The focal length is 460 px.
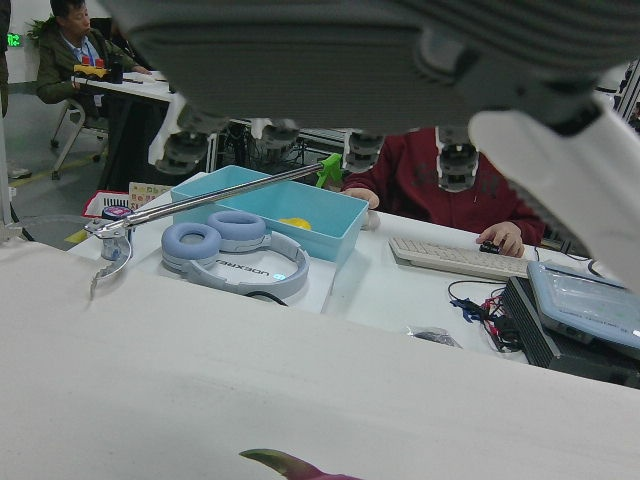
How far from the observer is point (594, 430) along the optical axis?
46.5cm

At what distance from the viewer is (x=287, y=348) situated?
496mm

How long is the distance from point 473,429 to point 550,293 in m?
0.366

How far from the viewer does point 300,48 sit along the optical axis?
0.256 feet

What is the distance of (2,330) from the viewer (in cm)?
44.4

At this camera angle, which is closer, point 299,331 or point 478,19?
point 478,19

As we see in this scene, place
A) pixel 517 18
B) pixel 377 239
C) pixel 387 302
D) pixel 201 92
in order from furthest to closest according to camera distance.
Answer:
pixel 377 239 → pixel 387 302 → pixel 201 92 → pixel 517 18

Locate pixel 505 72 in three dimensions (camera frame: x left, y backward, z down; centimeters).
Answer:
(-2.9, -7.3, -2.6)

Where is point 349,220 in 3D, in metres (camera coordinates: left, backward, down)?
(-0.057, -0.947, -0.036)

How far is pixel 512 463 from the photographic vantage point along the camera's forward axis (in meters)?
0.408

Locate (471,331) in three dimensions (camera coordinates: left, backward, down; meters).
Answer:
(-0.246, -0.760, 0.154)

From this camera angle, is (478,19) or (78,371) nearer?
(478,19)

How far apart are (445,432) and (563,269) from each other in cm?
52.9

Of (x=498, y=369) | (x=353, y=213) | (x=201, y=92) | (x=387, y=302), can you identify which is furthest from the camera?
(x=353, y=213)

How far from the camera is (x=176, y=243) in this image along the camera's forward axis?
0.621 metres

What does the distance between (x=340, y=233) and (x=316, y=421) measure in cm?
56.9

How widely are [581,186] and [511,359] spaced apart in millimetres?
702

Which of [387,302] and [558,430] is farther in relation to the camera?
[387,302]

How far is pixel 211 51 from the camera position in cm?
8.0

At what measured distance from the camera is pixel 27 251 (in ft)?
1.891

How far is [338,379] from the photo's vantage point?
0.466 meters

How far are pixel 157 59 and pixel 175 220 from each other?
2.481ft

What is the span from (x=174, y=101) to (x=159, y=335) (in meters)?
0.382
